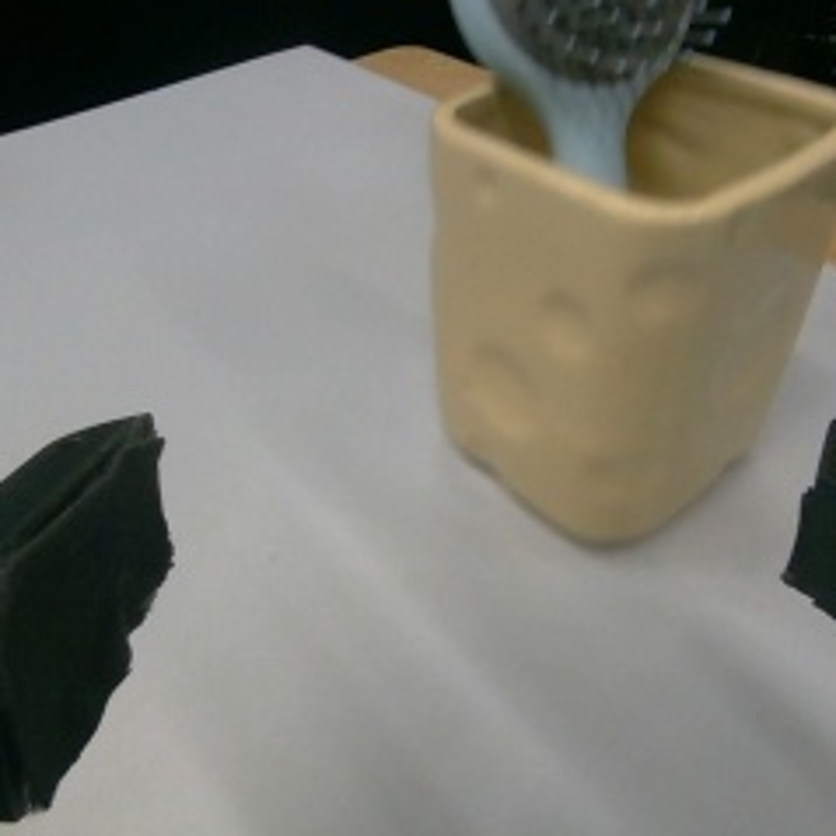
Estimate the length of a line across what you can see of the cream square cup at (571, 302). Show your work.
True span ~ 9.7 cm
Endpoints: (434, 305), (809, 297)
Span in the image = sqrt((809 - 434)**2 + (305 - 297)**2) = 375 px
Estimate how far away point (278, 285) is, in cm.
33.6
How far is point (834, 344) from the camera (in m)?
0.287
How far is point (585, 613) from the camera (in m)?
0.208
